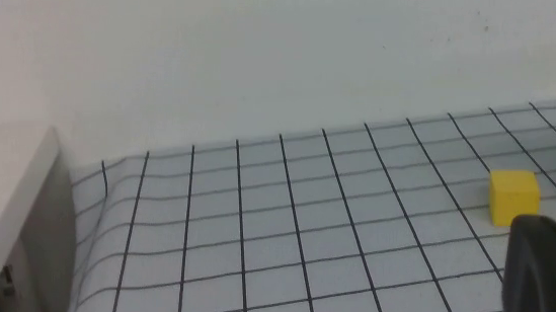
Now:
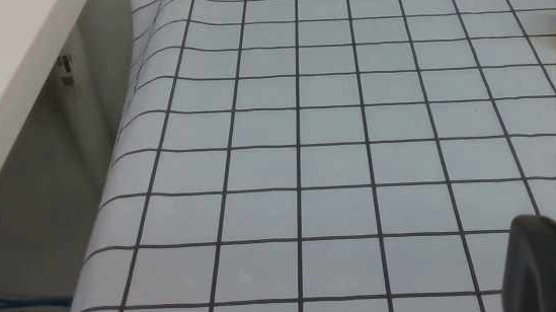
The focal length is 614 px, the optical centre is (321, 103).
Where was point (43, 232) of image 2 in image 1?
out of view
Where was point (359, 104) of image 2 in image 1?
[306, 298]
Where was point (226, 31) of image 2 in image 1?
[170, 231]
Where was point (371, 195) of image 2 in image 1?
out of view
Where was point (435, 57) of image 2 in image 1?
[378, 238]
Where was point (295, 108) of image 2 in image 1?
[242, 310]
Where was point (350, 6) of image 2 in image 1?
[292, 192]
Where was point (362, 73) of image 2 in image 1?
[307, 263]
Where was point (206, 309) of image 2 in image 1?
out of view
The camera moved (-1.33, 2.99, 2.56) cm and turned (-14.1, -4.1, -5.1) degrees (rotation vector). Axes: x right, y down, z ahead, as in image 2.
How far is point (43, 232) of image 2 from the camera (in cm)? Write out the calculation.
Match in image 1: out of view, so can't triangulate
Estimated depth ≈ 81.3 cm
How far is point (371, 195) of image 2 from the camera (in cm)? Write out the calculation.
Match in image 1: out of view, so can't triangulate
Estimated depth ≈ 40.8 cm
